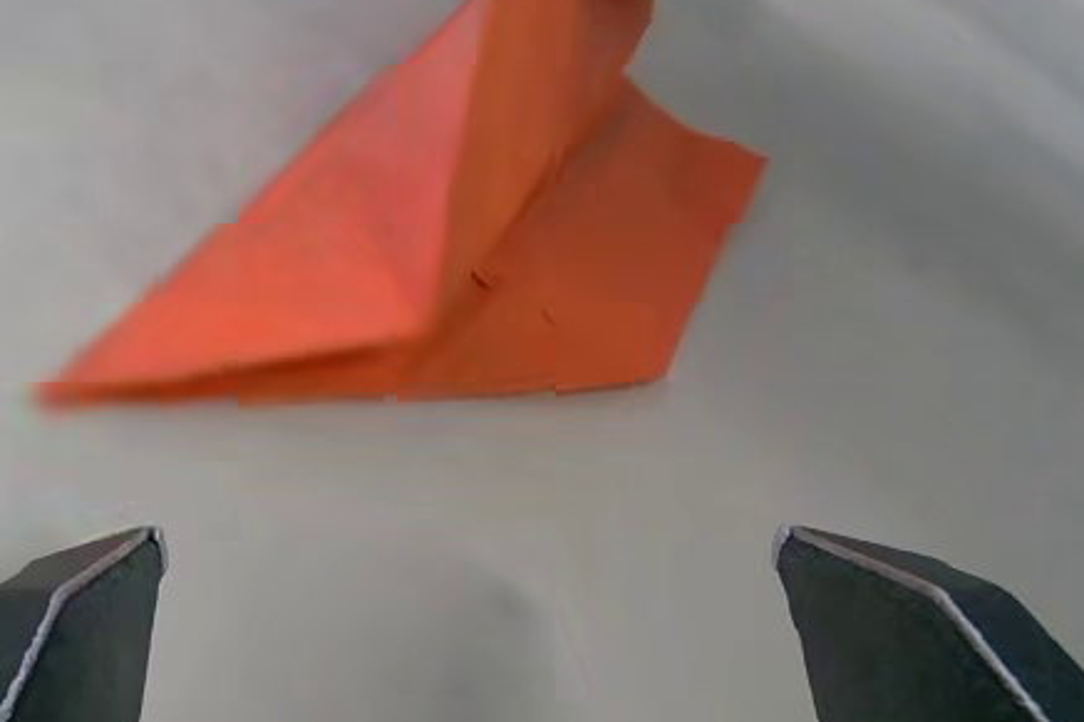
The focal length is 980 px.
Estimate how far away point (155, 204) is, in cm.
15.9
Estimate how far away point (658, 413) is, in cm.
17.7
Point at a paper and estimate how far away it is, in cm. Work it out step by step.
Pixel: (504, 227)
Endpoints: (318, 136), (559, 390)
Span in pixels = √((559 − 318)² + (390 − 136)²) = 350 px
Real span ≈ 6.4 cm
Distance = focal length × real span / span in pixels = 980 × 6.4 / 350 = 17.9 cm
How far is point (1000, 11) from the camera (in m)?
0.342
